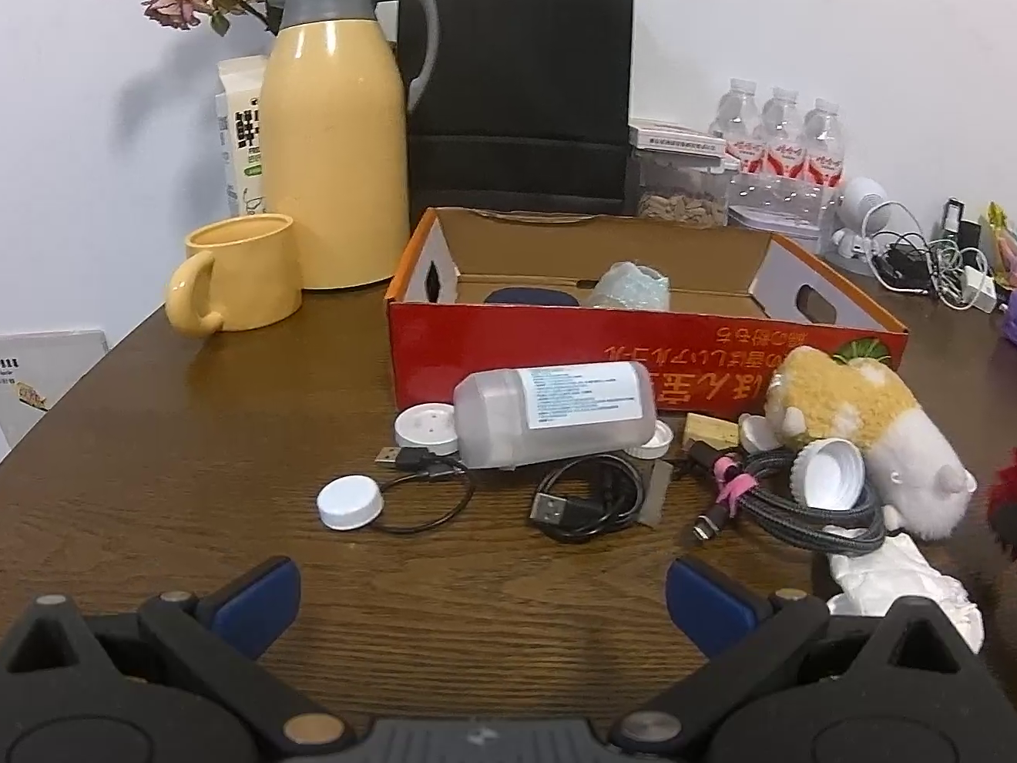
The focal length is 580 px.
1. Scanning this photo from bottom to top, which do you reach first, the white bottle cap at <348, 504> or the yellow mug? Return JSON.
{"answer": "the white bottle cap"}
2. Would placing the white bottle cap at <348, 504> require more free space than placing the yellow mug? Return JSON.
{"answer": "no"}
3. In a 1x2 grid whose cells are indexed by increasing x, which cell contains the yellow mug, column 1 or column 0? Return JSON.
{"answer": "column 0"}
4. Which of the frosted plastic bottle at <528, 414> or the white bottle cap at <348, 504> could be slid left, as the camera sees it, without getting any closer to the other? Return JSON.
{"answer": "the white bottle cap"}
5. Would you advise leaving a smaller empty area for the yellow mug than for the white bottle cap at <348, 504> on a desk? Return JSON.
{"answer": "no"}
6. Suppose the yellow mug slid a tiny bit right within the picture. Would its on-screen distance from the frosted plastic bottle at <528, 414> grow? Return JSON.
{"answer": "no"}
